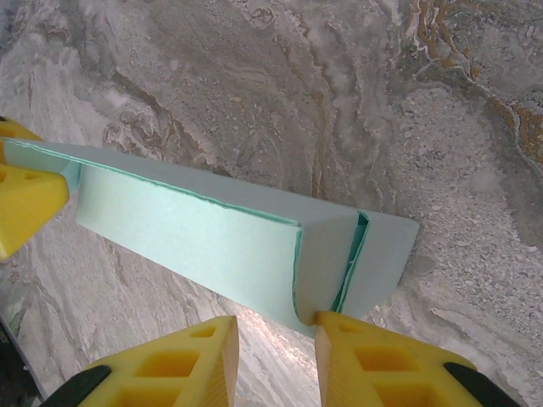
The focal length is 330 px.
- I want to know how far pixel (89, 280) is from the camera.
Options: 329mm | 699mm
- 329mm
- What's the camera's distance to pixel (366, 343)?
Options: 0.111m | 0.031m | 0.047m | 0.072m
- 0.072m
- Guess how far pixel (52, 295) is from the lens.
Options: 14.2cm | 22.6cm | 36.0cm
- 36.0cm
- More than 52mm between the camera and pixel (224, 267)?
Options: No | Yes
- Yes
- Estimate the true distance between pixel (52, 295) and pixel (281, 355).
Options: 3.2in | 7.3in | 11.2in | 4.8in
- 11.2in
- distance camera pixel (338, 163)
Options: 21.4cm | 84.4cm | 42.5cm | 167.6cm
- 21.4cm
